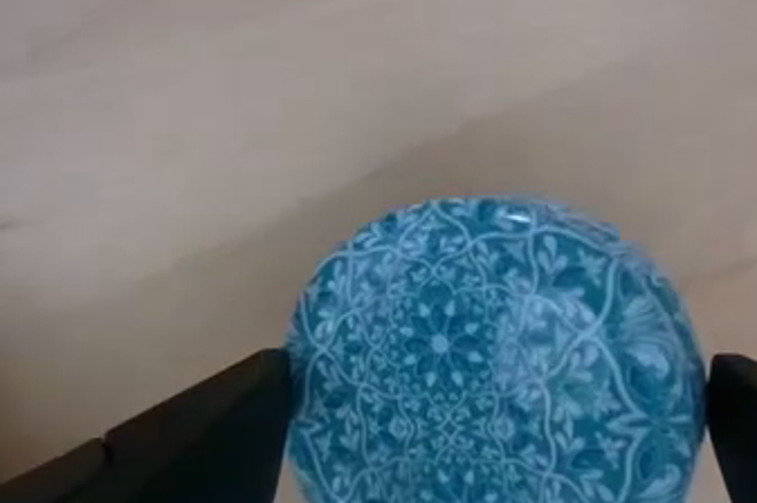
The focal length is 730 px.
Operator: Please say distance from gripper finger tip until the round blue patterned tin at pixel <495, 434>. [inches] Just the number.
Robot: 0.4
